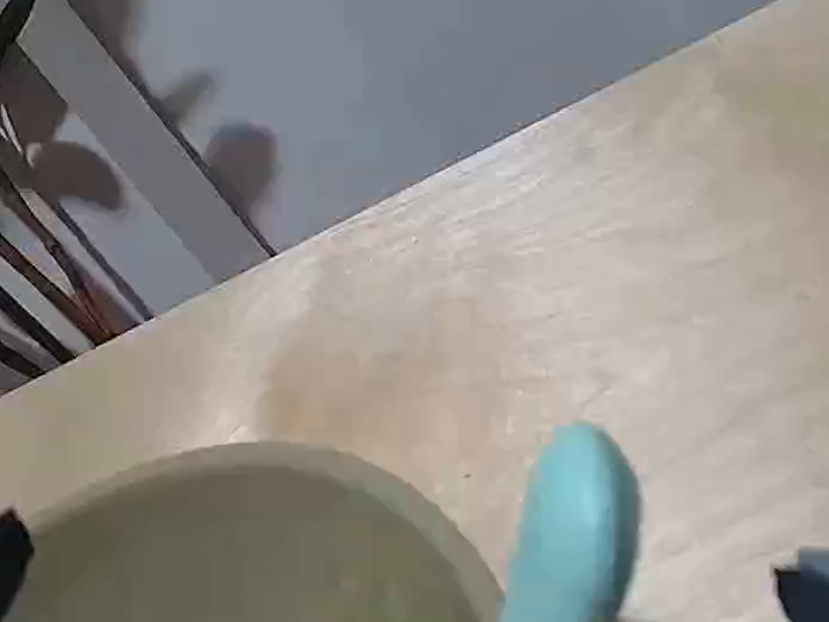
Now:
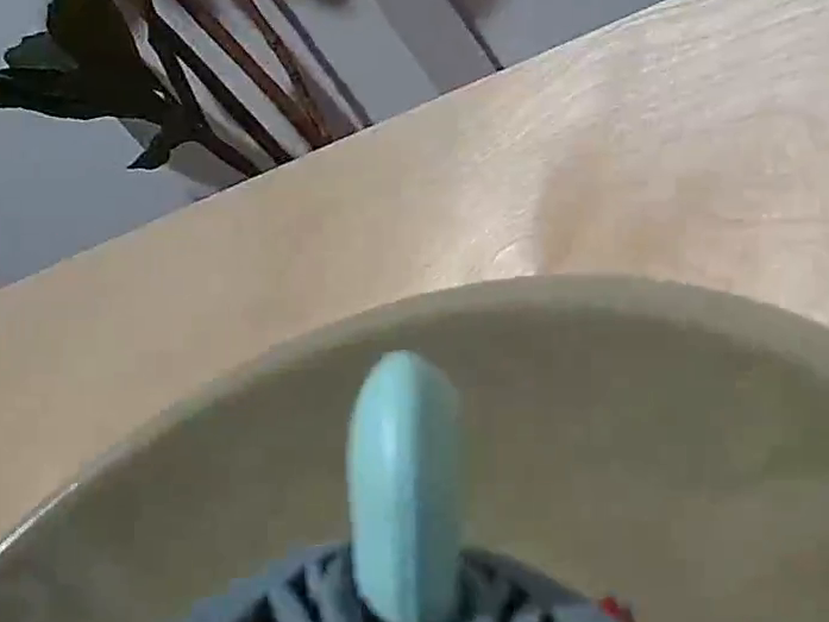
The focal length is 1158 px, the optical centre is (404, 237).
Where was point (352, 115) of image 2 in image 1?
[133, 311]
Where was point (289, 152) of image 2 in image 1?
[72, 351]
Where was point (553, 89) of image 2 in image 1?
[278, 291]
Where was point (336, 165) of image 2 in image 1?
[97, 367]
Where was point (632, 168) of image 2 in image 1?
[338, 353]
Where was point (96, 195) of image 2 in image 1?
out of view
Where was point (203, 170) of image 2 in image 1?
out of view
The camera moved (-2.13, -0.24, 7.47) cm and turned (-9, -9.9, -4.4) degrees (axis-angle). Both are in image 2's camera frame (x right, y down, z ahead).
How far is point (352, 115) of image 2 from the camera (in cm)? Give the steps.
Same point in image 1: (133, 311)
Lens distortion: small
With the camera's turn undone = (133, 311) rotated by (9, 9.9, 4.4) degrees = (340, 116)
Disparity in x = 340 - 352 = -12 px
Pixels from centre = 340 - 404 = -64 px
Depth = (focal length * move right - pixels from centre * move ahead) / disparity = (1158 * (-2.13) - (-64) * 7.47) / (-12) = (-2466.54 - (-478.08)) / (-12) = -1988.46 / (-12) = 165.7 cm
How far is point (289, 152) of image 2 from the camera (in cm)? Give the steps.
Same point in image 1: (72, 351)
Lens distortion: small
With the camera's turn undone = (72, 351) rotated by (9, 9.9, 4.4) degrees = (280, 150)
Disparity in x = 280 - 289 = -9 px, too small to triangulate
Depth ≈ 165.7 cm
